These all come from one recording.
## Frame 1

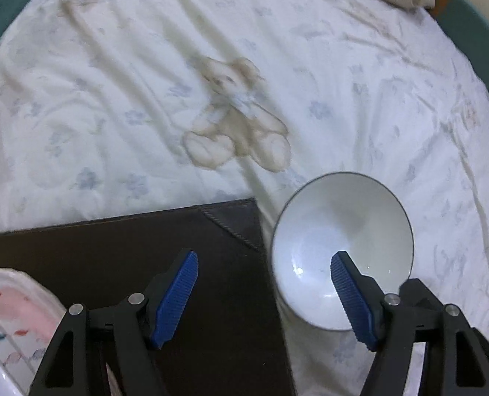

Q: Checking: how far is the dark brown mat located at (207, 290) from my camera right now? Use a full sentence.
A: In this image, the depth of the dark brown mat located at (207, 290) is roughly 17.3 cm.
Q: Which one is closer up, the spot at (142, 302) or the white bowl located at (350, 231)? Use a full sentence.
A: Of the spot at (142, 302) and the white bowl located at (350, 231), the camera is closer to the spot at (142, 302).
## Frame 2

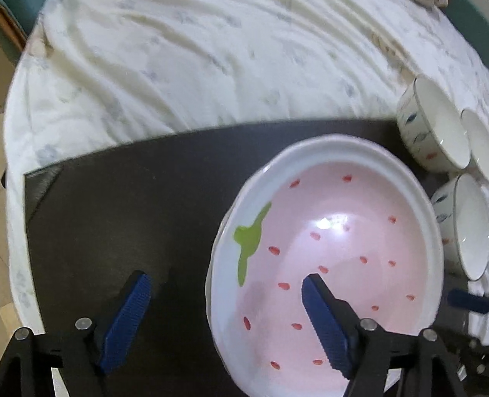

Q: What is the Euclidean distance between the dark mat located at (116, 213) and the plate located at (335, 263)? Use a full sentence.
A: A string stretched from the dark mat located at (116, 213) to the plate located at (335, 263) would measure 16.2 cm.
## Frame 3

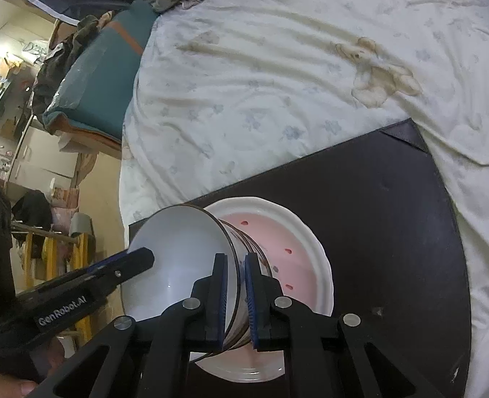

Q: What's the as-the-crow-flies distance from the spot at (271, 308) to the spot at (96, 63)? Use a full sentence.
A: Measured point to point, the spot at (271, 308) and the spot at (96, 63) are 67.4 cm apart.
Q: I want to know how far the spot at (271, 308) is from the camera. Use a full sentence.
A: In camera coordinates, the spot at (271, 308) has a depth of 7.6 cm.
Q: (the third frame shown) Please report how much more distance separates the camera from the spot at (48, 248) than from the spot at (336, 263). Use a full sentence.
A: Along the depth axis, the spot at (48, 248) lies beyond the spot at (336, 263) by 89.7 cm.
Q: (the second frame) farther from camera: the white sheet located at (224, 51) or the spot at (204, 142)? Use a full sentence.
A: Between the white sheet located at (224, 51) and the spot at (204, 142), the one lying at greater depth is the white sheet located at (224, 51).
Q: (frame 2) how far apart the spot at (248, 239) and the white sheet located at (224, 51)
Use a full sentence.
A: Measured in 3D, the distance from the spot at (248, 239) to the white sheet located at (224, 51) is 18.8 cm.
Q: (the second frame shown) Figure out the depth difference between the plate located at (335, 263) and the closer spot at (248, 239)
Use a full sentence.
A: Seen from the camera, the plate located at (335, 263) lies further off than the spot at (248, 239) by about 2.8 cm.
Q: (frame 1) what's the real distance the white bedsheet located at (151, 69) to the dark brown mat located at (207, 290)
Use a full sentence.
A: Going straight from the white bedsheet located at (151, 69) to the dark brown mat located at (207, 290) covers 23.0 cm.
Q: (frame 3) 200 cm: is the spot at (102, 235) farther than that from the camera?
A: no
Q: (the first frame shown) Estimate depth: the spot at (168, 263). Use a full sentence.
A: The spot at (168, 263) lies at roughly 17.3 cm from the camera.
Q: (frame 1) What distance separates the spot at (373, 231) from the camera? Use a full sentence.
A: By my estimate, the spot at (373, 231) is 17.5 cm from the camera.
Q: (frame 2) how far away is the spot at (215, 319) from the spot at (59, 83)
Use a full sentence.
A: In the real scene, the spot at (59, 83) and the spot at (215, 319) are separated by 25.0 cm, point to point.
